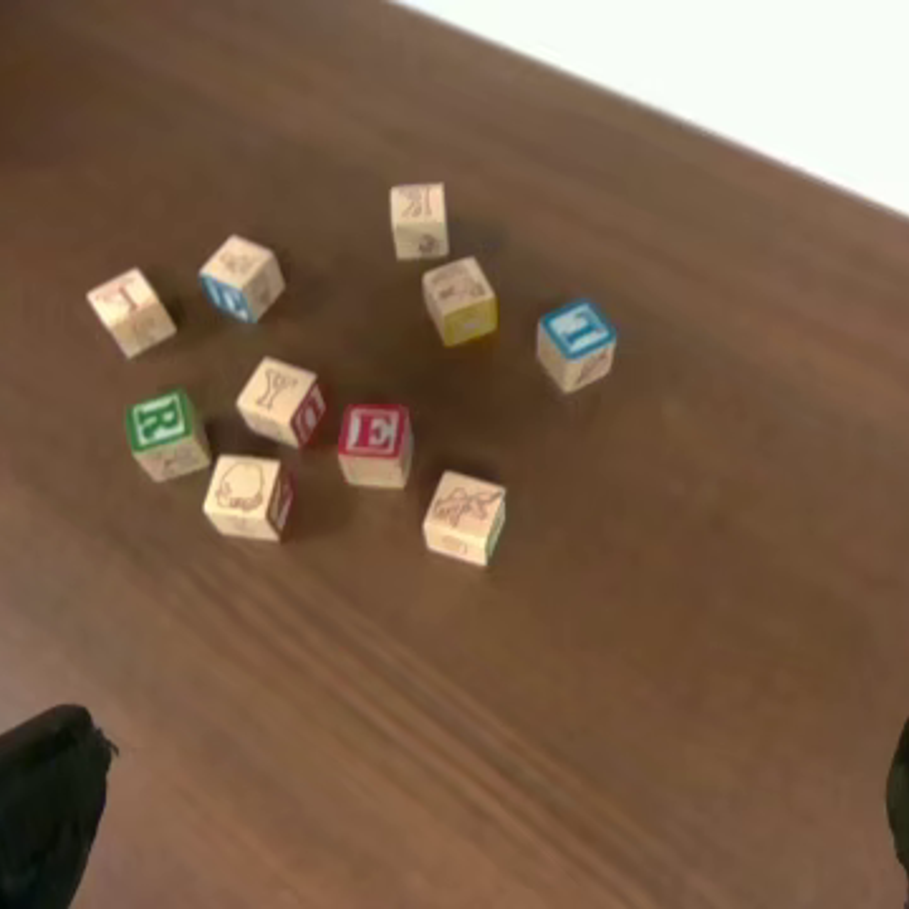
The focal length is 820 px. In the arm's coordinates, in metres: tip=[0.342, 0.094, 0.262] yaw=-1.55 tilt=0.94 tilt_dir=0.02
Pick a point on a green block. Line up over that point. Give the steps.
Green block: at (160, 425)
Where the gripper would land: (495, 868)
Gap right in the picture ~ -0.164 m
Gap up in the picture ~ 0.190 m
Picture right, in the arm's axes = (cos(yaw), sin(yaw)) = (cos(-1.55), sin(-1.55)) = (0.021, -1.000)
Picture up, in the arm's axes = (-sin(yaw), cos(yaw)) = (1.000, 0.021)
Move = gap right * picture right + gap up * picture up = -0.164 * (0.021, -1.000) + 0.190 * (1.000, 0.021) = (0.187, 0.168) m
Target = tip + move = (0.342, 0.094) + (0.187, 0.168) = (0.529, 0.262) m
Length of the move = sqrt(0.187**2 + 0.168**2) = 0.251 m
Lined up before the move (within 0.02 m)? 0.251 >= 0.02, so no
